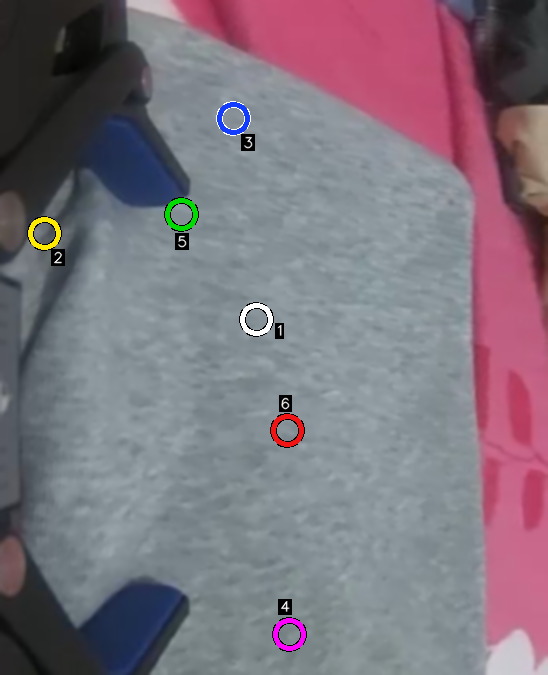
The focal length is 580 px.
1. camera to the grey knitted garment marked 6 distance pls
About 17.8 centimetres
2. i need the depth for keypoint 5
About 15.6 centimetres
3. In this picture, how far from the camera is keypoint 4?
About 16.8 centimetres
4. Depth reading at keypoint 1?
About 17.4 centimetres
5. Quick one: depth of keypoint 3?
About 16.4 centimetres
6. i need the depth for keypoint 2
About 11.8 centimetres
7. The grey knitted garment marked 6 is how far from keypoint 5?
About 7.2 centimetres
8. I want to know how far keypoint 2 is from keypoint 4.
About 13.7 centimetres
